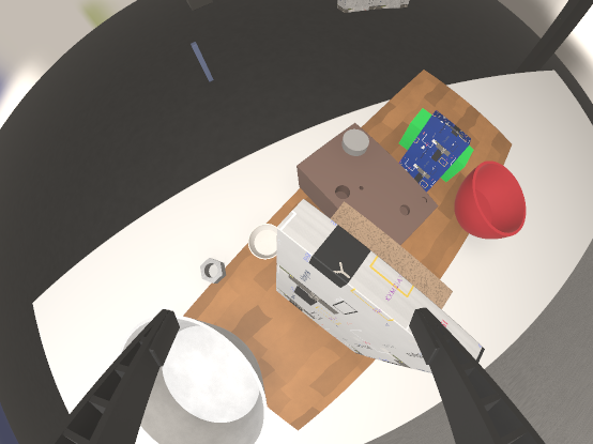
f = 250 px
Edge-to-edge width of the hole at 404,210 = 14 millimetres
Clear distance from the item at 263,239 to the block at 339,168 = 64 millimetres
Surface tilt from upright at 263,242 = 90 deg
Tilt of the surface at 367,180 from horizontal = 0 deg
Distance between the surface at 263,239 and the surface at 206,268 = 94 millimetres
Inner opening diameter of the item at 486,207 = 104 millimetres
